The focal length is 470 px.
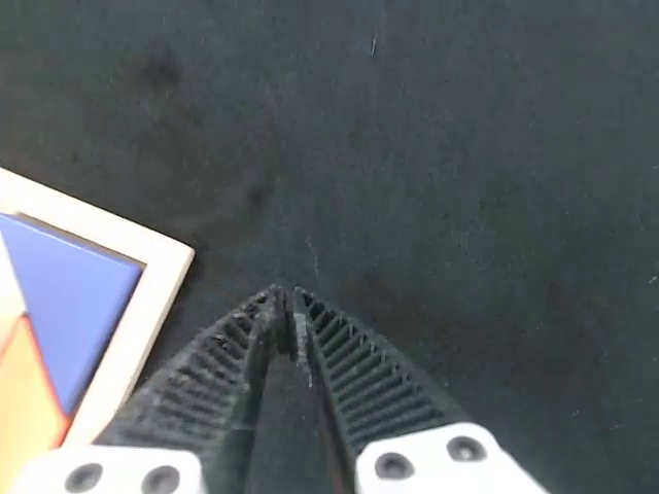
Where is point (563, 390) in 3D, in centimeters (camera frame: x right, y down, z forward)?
(8.7, 5.5, 17.0)

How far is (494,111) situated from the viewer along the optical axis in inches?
7.27

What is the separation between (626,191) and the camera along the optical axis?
0.187 metres

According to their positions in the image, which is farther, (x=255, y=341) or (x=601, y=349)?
(x=601, y=349)

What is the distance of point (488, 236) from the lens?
0.176 m

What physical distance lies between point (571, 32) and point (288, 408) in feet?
0.615

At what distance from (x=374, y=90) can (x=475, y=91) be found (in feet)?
0.134

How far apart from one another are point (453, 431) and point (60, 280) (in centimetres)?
12.6

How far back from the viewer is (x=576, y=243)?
0.181m

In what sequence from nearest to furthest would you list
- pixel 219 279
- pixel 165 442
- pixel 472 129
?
pixel 165 442, pixel 219 279, pixel 472 129

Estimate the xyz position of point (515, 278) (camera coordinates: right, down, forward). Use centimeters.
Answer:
(7.1, 1.4, 17.5)

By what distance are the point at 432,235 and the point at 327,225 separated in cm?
3.9

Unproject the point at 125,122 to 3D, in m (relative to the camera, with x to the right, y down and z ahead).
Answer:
(-0.069, -0.041, 0.164)

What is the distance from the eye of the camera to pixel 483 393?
0.545ft

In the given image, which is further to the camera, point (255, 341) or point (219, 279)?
point (219, 279)

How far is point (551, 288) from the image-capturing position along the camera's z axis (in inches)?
6.93

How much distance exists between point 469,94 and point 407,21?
0.124 feet

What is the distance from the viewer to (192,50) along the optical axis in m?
0.172

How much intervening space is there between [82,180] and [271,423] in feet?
0.340

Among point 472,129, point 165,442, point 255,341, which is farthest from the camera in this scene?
point 472,129

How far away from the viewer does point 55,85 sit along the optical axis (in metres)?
0.163

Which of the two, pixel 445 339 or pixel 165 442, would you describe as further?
pixel 445 339

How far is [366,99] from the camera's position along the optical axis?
178 millimetres
